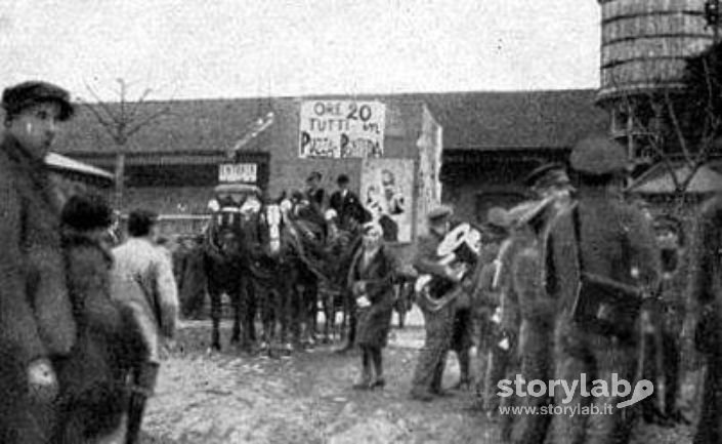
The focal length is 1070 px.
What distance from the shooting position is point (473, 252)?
37.3ft

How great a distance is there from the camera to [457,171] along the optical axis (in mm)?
34469

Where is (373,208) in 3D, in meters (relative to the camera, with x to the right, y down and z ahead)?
(0.28, -0.30, 24.20)

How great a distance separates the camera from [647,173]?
24.5 m

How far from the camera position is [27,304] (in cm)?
466

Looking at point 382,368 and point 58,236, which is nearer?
point 58,236

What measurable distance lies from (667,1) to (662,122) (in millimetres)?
3393

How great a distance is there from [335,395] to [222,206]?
442 cm

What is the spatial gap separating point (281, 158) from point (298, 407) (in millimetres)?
19340

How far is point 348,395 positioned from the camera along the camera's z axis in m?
12.0

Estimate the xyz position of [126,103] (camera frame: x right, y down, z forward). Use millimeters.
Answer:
(-9286, -4704, 42250)

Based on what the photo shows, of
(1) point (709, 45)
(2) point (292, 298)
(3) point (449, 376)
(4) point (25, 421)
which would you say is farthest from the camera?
(1) point (709, 45)

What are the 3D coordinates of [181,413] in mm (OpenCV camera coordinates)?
(-1858, 1985, 11062)

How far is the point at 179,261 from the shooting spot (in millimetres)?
19734

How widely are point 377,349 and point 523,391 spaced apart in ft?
16.5

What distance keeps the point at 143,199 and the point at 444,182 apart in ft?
35.9

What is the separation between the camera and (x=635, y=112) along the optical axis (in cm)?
2908

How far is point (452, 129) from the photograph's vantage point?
34938 millimetres

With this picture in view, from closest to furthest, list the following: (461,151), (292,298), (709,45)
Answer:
(292,298)
(709,45)
(461,151)

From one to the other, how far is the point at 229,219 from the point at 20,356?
10893mm

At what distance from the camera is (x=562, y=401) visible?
629 centimetres

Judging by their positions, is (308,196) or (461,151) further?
(461,151)

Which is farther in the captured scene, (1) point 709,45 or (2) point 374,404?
(1) point 709,45
